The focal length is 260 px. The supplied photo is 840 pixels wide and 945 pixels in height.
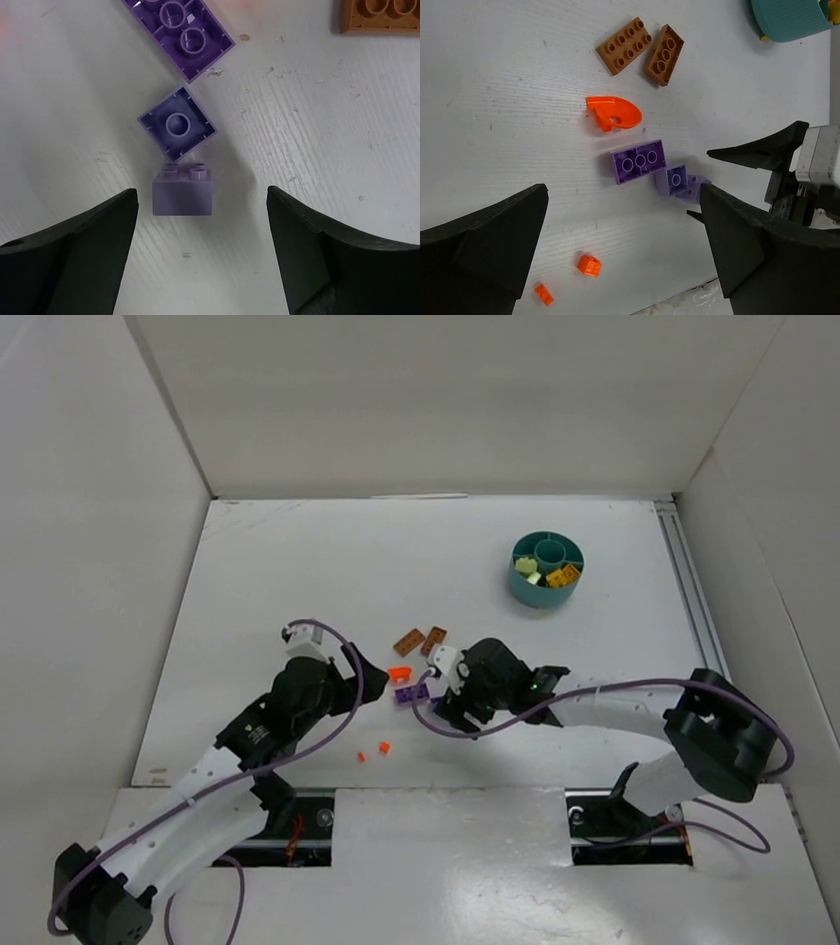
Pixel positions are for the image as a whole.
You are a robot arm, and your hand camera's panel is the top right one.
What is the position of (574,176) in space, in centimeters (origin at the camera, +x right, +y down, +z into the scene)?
(-5.4, 1.5, 24.4)

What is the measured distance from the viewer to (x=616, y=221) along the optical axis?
272 mm

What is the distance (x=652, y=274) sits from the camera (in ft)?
0.990

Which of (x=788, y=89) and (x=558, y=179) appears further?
(x=788, y=89)

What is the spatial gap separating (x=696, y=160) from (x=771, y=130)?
207mm

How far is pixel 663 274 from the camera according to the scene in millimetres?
312

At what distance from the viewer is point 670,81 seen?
12.32 inches

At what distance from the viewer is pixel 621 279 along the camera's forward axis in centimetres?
27.7

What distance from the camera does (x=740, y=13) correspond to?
394 mm

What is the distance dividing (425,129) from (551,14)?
0.463 feet

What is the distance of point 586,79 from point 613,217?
0.142m

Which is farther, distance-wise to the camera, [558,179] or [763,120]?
[763,120]

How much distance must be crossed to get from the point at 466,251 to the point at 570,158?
0.165 meters

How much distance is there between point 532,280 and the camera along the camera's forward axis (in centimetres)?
22.3

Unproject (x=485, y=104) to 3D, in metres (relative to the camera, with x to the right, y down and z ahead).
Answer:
(-0.115, -0.045, 0.200)

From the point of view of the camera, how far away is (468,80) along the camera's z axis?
193 millimetres

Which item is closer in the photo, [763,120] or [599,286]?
[599,286]
